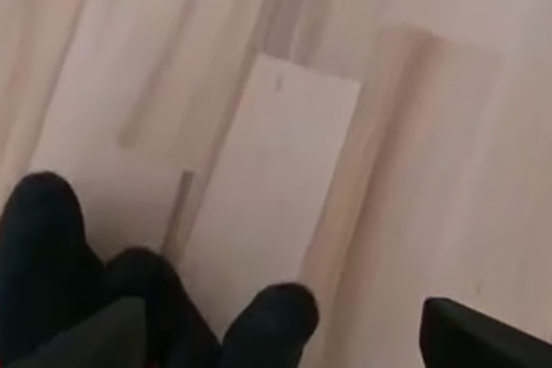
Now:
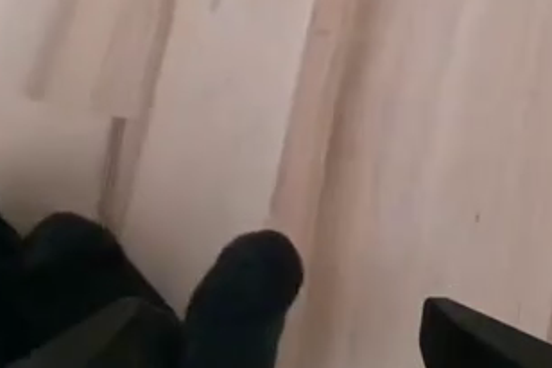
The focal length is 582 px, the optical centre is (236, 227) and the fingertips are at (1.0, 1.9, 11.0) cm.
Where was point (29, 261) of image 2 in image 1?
[109, 285]
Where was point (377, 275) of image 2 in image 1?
[388, 326]
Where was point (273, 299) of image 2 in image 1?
[293, 338]
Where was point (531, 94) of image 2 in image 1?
[538, 186]
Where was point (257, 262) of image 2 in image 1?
[281, 308]
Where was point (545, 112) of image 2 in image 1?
[549, 204]
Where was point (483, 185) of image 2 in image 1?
[487, 261]
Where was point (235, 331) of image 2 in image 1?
[261, 360]
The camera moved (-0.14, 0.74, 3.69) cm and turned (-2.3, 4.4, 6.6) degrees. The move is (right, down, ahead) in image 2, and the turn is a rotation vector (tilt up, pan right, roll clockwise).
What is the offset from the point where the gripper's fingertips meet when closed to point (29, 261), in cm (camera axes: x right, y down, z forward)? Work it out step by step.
In image 1: (109, 285)
Lens distortion: small
With the camera's turn undone = (109, 285) rotated by (2.3, -4.4, -6.6) degrees = (68, 279)
Disparity in x = 68 - 29 = 39 px
Pixels from centre = 68 - 236 = -168 px
Depth = (focal length × move right - pixels from centre × move ahead) / disparity = (582 × (-0.14) - (-168) × 3.69) / 39 = (-81.48 - (-619.92)) / 39 = 538.44 / 39 = 13.8 cm
Right of the camera = (x - centre x) × depth / focal length = (29 - 236) × 13.8 / 582 = -4.9 cm
Down from the camera = (y - centre y) × depth / focal length = (261 - 227) × 13.8 / 582 = 0.8 cm
Offset = (right, down, depth) - fingertips = (-4.9, 0.8, 13.8) - (1.0, 1.9, 11.0) = (-5.9, -1.1, 2.8) cm
Between the fingers? no
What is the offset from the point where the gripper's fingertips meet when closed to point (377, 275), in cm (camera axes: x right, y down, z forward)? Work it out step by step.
In image 1: (388, 326)
Lens distortion: small
With the camera's turn undone = (388, 326) rotated by (2.3, -4.4, -6.6) degrees = (349, 286)
Disparity in x = 349 - 377 = -28 px
Pixels from centre = 349 - 236 = 113 px
Depth = (focal length × move right - pixels from centre × move ahead) / disparity = (582 × (-0.14) - 113 × 3.69) / (-28) = (-81.48 - 416.97) / (-28) = -498.45 / (-28) = 17.8 cm
Right of the camera = (x - centre x) × depth / focal length = (377 - 236) × 17.8 / 582 = 4.3 cm
Down from the camera = (y - centre y) × depth / focal length = (275 - 227) × 17.8 / 582 = 1.5 cm
Offset = (right, down, depth) - fingertips = (4.3, 1.5, 17.8) - (1.0, 1.9, 11.0) = (3.3, -0.4, 6.8) cm
Between the fingers? no
